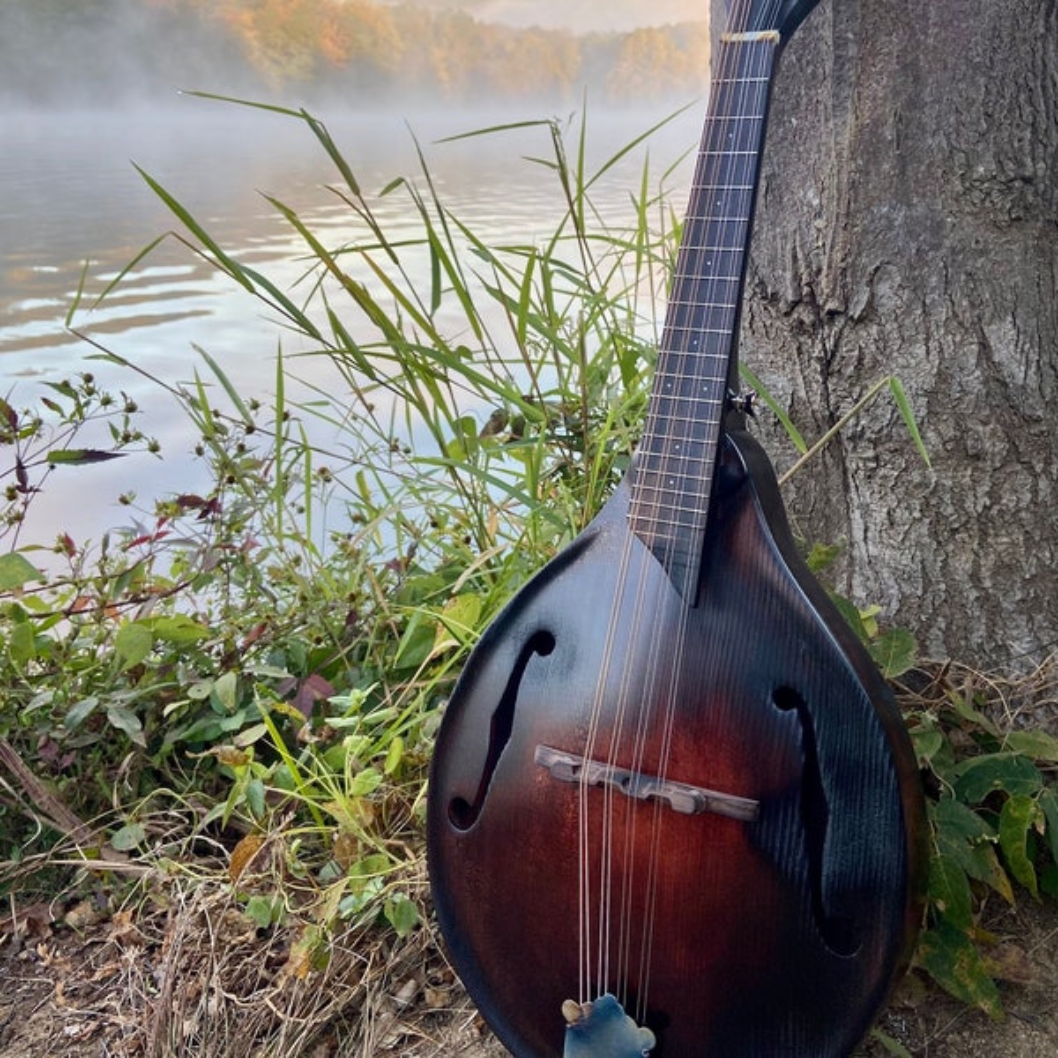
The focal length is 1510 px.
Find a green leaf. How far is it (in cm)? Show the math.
Pixel: (1018, 838)
Opposite edges: (1016, 796), (1035, 896)
Apparent size = sqrt((1035 - 1016)^2 + (896 - 796)^2) = 102 px
True size: about 5.6 cm
Depth = focal length * true size / apparent size = 1510 * 5.6 / 102 = 82.9 cm
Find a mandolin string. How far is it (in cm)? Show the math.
Pixel: (607, 799)
Opposite edges: (586, 1000), (628, 535)
Apparent size = sqrt((628 - 586)^2 + (1000 - 535)^2) = 467 px
True size: about 23.5 cm
Depth = focal length * true size / apparent size = 1510 * 23.5 / 467 = 76.0 cm
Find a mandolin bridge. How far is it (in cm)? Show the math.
Pixel: (644, 785)
Opposite edges: (535, 757), (755, 813)
Apparent size = sqrt((755 - 535)^2 + (813 - 757)^2) = 227 px
True size: about 11.2 cm
Depth = focal length * true size / apparent size = 1510 * 11.2 / 227 = 74.5 cm
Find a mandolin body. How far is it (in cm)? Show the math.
Pixel: (667, 866)
Opposite edges: (693, 1057), (725, 432)
Apparent size = sqrt((725 - 693)^2 + (1057 - 432)^2) = 626 px
True size: about 30.6 cm
Depth = focal length * true size / apparent size = 1510 * 30.6 / 626 = 73.8 cm
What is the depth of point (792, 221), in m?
0.93
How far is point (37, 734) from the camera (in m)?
1.05
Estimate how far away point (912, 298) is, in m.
0.91
